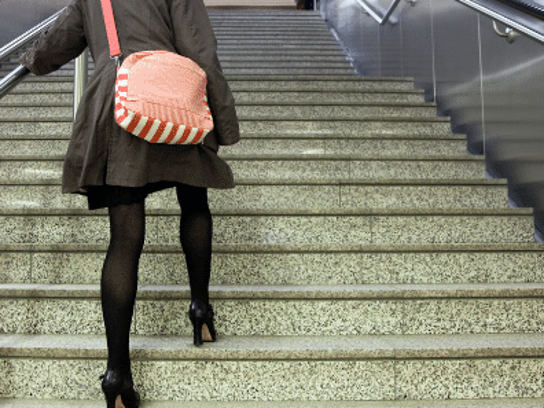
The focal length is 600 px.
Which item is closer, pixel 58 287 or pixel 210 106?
pixel 210 106

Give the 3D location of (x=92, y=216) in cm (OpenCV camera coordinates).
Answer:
(-77, 5, 254)

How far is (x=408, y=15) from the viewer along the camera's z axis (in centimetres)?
491

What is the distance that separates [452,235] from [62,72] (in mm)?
4038

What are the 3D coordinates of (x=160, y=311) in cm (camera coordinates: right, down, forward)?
(-38, 37, 204)

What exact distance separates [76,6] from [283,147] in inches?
71.8

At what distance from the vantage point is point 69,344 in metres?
1.87

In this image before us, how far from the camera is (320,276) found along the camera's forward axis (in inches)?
93.6

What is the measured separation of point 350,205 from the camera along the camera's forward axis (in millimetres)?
2939

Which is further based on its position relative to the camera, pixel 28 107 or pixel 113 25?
pixel 28 107

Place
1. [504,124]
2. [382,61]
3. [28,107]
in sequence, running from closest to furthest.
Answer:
[504,124] → [28,107] → [382,61]

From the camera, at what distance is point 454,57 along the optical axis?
13.2 ft

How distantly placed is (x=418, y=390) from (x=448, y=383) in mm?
93

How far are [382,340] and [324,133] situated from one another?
1.77 meters

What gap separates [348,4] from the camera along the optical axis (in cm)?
680

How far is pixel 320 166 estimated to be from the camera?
3.22m

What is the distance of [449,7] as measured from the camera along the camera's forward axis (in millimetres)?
4163

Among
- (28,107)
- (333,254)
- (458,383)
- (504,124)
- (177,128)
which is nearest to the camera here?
(177,128)

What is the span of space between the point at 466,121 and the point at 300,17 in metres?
4.93

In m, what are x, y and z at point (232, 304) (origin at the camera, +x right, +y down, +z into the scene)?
(-0.14, 0.35, 2.08)

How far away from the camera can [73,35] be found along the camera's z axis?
69.4 inches

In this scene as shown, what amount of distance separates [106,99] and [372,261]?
1.27 metres

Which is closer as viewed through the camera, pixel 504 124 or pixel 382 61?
pixel 504 124
